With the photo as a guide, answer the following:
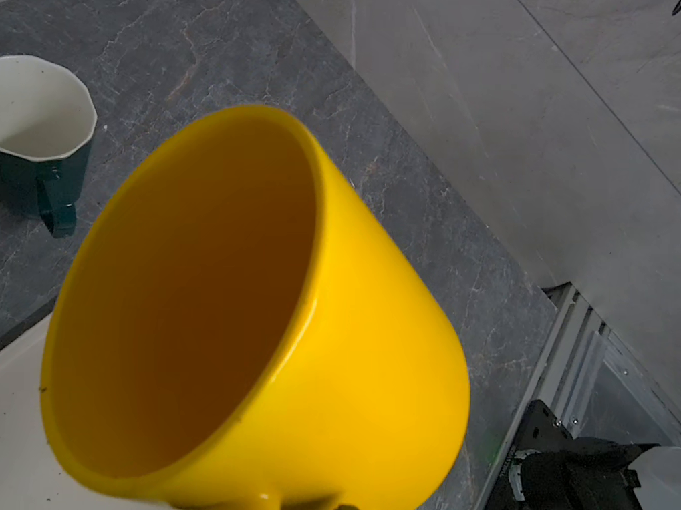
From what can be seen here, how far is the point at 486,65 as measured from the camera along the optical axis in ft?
2.16

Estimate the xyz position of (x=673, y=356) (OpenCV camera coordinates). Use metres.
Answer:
(0.471, 0.142, 0.737)

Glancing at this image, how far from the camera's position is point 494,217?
0.77m

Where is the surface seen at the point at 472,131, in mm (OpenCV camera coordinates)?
(183, -168, 713)

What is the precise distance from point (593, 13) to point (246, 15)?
0.41 meters

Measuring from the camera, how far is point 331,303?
0.241ft

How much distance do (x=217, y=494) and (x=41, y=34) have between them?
532 mm

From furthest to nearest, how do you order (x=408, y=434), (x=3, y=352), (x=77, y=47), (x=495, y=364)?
(x=495, y=364) → (x=77, y=47) → (x=3, y=352) → (x=408, y=434)

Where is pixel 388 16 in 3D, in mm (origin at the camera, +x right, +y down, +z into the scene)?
(60, -320, 689)

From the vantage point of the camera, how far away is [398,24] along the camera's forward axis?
68.9cm

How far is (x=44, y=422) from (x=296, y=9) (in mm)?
693

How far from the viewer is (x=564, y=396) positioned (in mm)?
648

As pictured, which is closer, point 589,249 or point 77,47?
point 77,47

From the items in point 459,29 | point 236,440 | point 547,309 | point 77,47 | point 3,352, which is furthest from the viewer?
point 547,309

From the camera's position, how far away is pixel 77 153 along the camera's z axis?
29.8cm

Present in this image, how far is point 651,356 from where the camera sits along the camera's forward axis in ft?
2.47

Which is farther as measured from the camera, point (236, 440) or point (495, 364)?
point (495, 364)

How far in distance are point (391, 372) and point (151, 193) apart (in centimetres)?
7.2

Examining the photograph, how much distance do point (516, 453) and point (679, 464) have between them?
0.554ft

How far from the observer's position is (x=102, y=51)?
0.47m

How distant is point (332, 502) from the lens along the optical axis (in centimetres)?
9.3

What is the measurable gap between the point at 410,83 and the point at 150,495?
723 mm

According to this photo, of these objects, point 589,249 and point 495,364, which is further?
point 589,249
